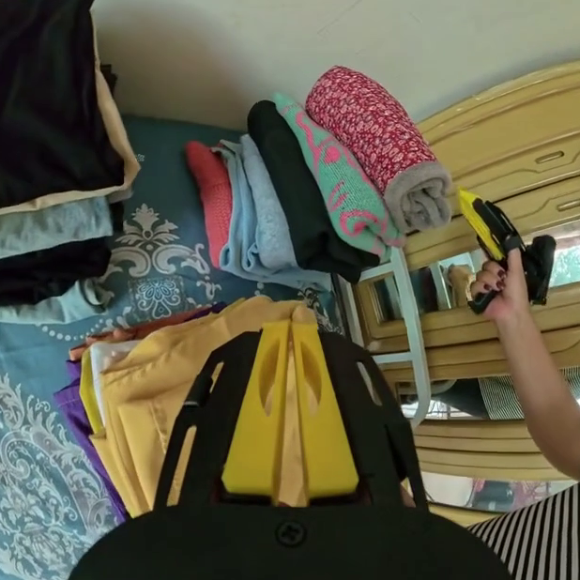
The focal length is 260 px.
Checking: how far is the spot at x=190, y=230 from my camera right now? (in millimetres) Just the number. -> 712
Checking: how far is the spot at x=401, y=265 from my camera right now? (in millimetres) Just the number. -> 817
Checking: how far is the spot at x=151, y=190 from my camera right now? (in millimetres) Just the number. -> 668
Checking: how far is the spot at x=175, y=219 from my camera right now? (in millimetres) Just the number. -> 692
Checking: how far is the spot at x=153, y=381 from my camera right now? (in millimetres) Just the number. -> 272
Checking: how far is the spot at x=347, y=172 from my camera right now? (in millimetres) Just the number. -> 551
How far is the spot at x=401, y=265 away from the spot at x=347, y=172? (in millimetres) Just the number. -> 394
Looking at this photo, what's the depth of the spot at x=122, y=397? (in millimetres) Just the number. -> 252
